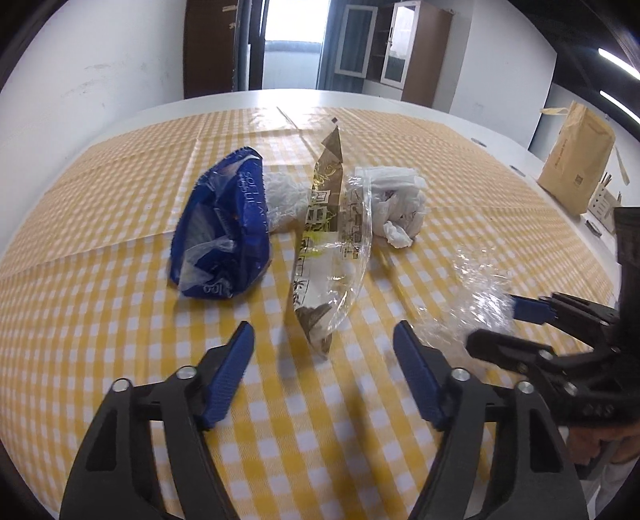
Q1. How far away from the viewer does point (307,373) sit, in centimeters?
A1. Roughly 12.9 cm.

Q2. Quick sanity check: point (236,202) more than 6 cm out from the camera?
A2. Yes.

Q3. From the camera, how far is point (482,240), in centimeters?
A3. Roughly 24.3 cm.

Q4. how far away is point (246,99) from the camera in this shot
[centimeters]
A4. Roughly 60.9 cm.

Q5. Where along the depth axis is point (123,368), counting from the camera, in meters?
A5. Roughly 0.106 m.

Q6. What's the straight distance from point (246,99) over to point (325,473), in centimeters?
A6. Roughly 84.2 cm.

